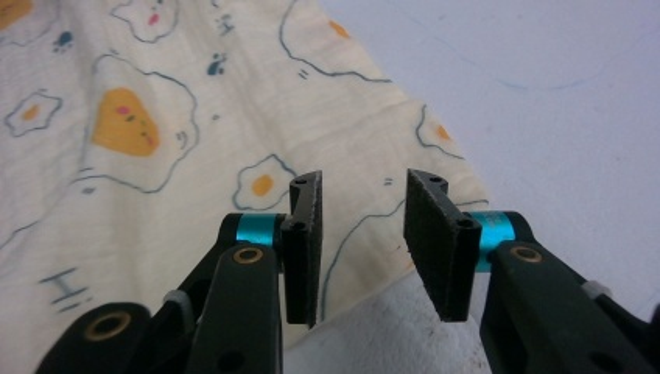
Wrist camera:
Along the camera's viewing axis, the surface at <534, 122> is 14.2 cm out.
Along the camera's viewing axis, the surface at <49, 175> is 15.6 cm out.
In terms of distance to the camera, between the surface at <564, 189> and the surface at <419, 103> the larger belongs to the surface at <419, 103>.
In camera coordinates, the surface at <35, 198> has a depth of 15.0 cm.
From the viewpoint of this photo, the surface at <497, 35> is 16.7 cm away.
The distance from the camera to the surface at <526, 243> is 6.9 cm.
